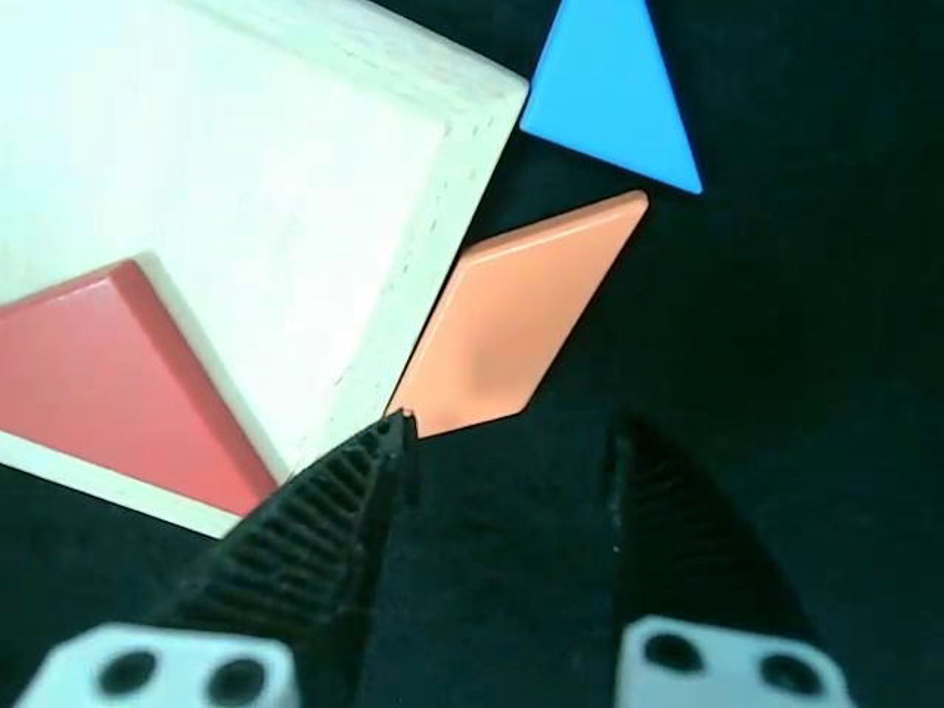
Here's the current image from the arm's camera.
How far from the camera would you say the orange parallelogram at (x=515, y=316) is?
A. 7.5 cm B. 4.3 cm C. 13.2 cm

C.

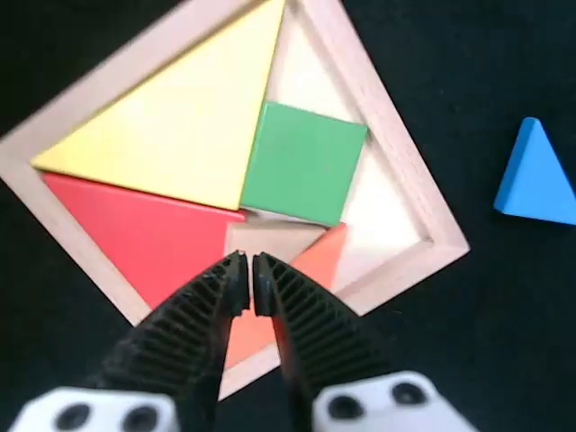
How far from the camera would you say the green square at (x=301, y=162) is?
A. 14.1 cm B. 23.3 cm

A.

